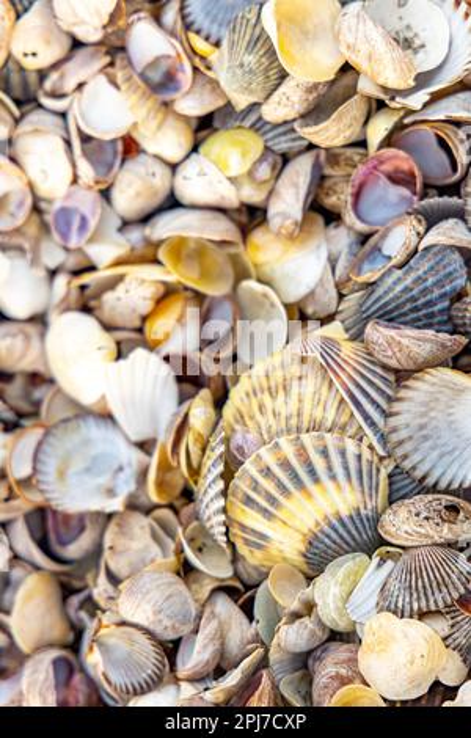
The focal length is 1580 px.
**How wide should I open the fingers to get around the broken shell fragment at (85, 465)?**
3.3 centimetres

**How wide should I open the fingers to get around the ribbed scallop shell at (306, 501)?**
5.0 centimetres

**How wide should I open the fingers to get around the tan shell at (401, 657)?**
2.4 centimetres

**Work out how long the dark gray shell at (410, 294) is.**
4.1 centimetres

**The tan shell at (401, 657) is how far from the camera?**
44.5 centimetres

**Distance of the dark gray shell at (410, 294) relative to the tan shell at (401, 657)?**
11.2 centimetres

